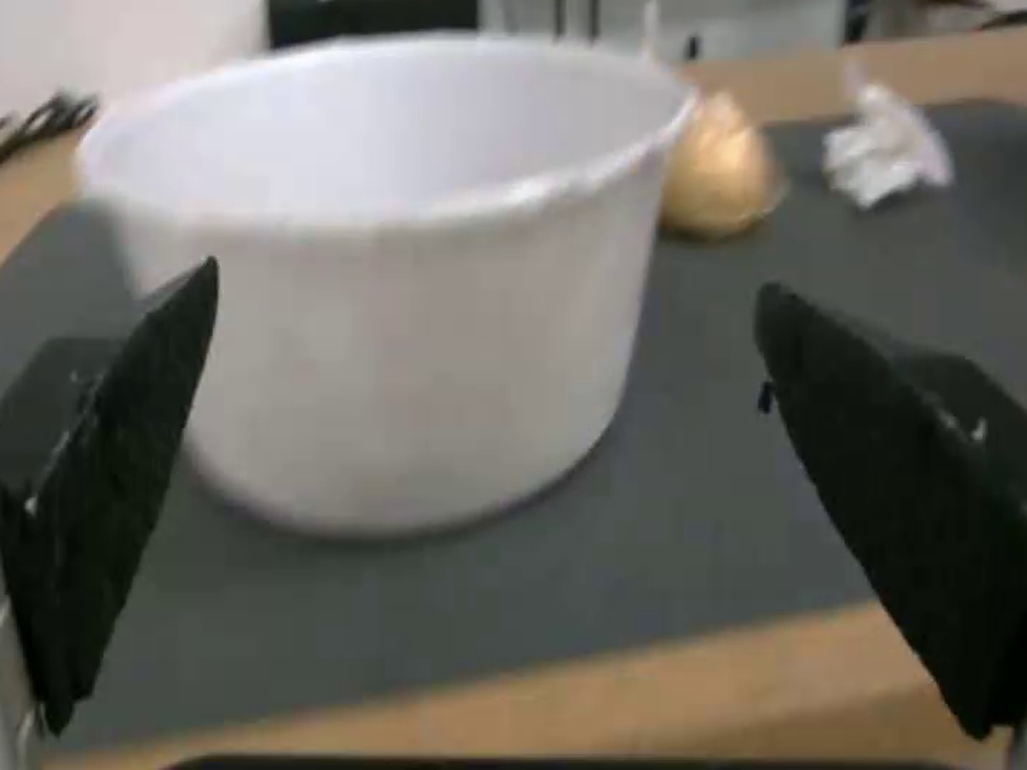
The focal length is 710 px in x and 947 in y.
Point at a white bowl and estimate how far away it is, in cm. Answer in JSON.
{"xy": [388, 260], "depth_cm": 19.1}
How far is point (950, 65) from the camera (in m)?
0.72
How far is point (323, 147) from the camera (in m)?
0.37
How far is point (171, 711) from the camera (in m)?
0.20
